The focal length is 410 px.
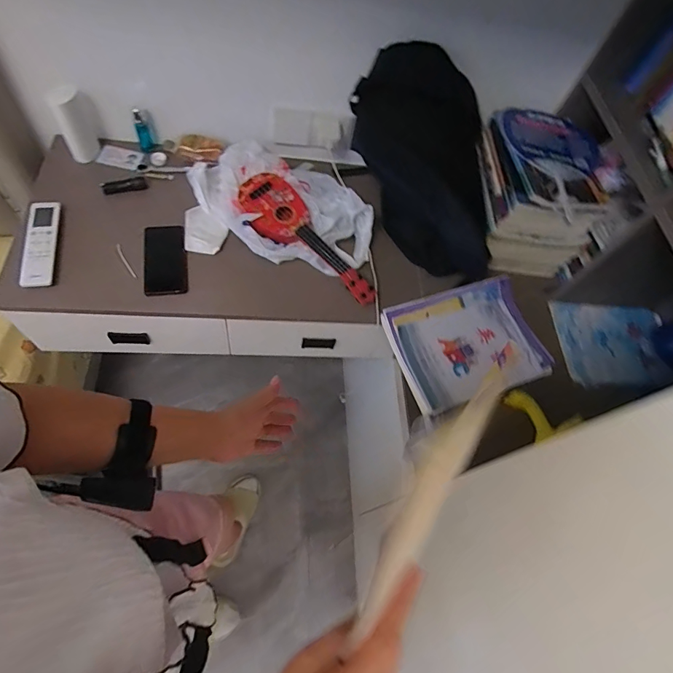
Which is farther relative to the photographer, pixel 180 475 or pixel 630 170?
pixel 180 475

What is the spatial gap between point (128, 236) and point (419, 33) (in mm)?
680

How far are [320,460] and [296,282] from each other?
2.797ft

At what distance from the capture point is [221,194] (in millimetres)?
867

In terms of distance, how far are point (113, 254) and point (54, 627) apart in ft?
2.628

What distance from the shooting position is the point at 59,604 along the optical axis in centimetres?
20.4

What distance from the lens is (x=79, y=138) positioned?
0.880 m

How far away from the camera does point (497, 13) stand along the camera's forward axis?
74.3 cm

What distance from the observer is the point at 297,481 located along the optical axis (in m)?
1.429

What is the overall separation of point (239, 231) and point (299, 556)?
1022mm

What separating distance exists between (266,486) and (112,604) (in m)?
1.255

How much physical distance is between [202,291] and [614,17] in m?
0.941

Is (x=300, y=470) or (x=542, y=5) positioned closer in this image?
(x=542, y=5)

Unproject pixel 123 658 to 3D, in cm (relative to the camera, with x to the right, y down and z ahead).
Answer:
(-11.5, 17.3, 22.3)

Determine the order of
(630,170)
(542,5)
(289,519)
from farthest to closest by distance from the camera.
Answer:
(289,519) → (630,170) → (542,5)

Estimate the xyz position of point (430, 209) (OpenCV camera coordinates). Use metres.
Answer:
(0.194, -0.263, 0.857)

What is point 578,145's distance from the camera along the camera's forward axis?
0.925 m

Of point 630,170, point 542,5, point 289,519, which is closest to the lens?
point 542,5

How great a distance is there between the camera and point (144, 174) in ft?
2.933

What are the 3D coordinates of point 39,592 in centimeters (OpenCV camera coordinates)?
(-14.3, 12.4, 20.0)

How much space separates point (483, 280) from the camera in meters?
0.873

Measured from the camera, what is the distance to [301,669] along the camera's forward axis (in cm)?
28.9
